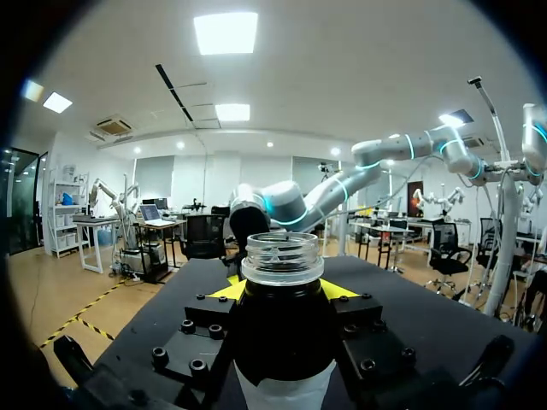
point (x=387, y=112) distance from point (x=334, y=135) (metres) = 1.3
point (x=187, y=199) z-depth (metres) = 4.3
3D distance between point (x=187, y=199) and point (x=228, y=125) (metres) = 2.3
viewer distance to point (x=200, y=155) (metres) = 4.3
